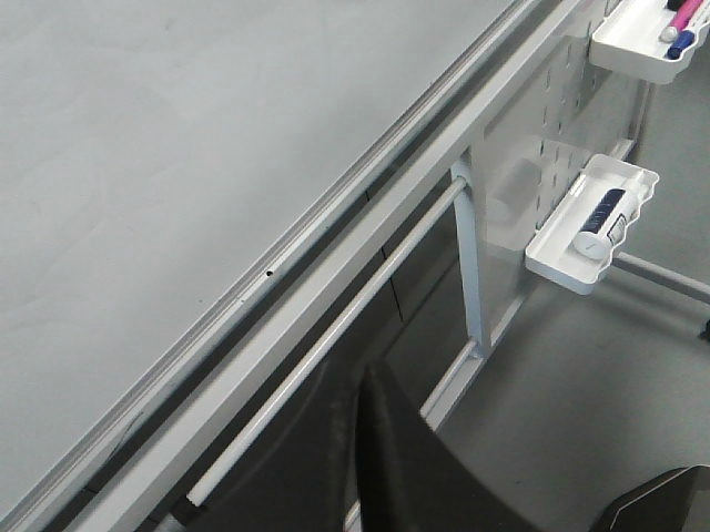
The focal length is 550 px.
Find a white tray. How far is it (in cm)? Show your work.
Position in the image: (555, 261)
Endpoints: (559, 202), (625, 241)
Size in the image = √((625 − 559)² + (241 − 202)²) = 77 px
True size ≈ 9.0 cm
Depth = focal length × true size / size in the image = 550 × 9.0 / 77 = 64.3 cm
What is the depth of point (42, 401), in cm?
20.5
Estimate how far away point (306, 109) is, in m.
0.255
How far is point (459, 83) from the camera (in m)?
0.359
